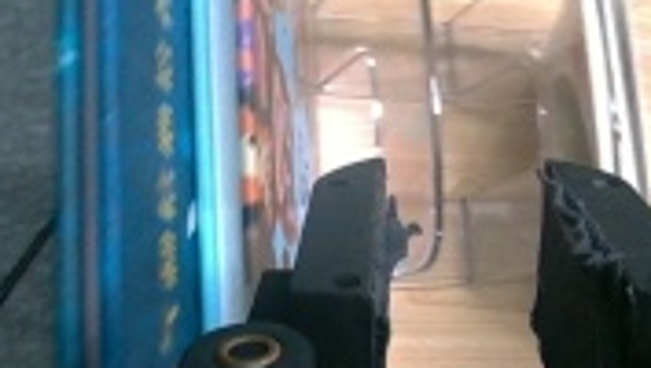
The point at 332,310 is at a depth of 7.8 centimeters.
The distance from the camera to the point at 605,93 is 31.2 centimeters.
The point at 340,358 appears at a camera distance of 7.9 centimeters.
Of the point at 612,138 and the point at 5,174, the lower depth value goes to the point at 612,138.
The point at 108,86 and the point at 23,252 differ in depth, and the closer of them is the point at 108,86.
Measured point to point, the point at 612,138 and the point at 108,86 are 25.1 centimeters apart.
